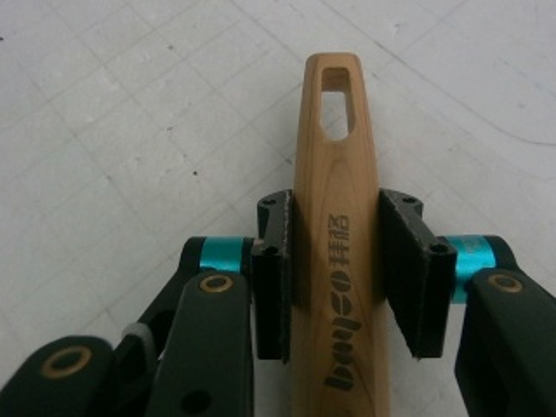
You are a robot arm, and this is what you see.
closest between the wooden handle and the spot at pixel (131, 167):
wooden handle
